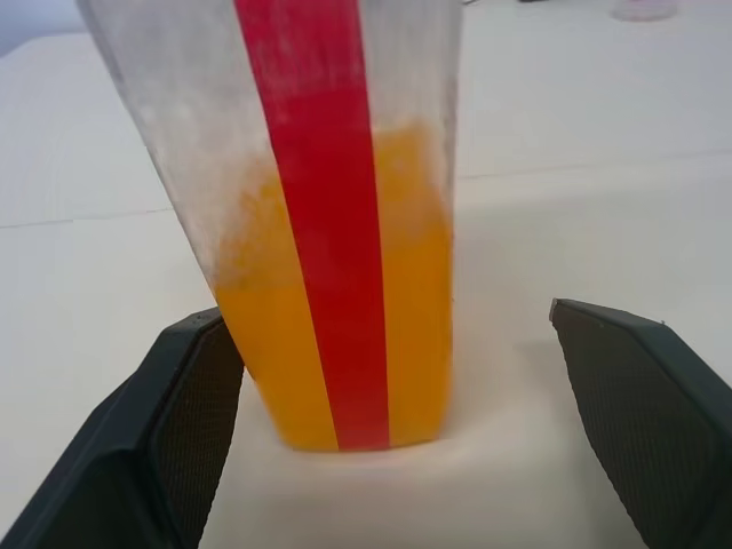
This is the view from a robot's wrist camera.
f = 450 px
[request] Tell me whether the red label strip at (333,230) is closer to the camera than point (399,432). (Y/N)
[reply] Y.
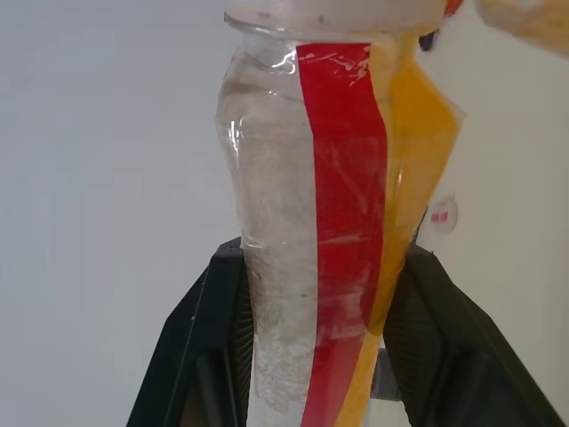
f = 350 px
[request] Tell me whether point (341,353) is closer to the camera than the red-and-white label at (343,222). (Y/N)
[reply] N.
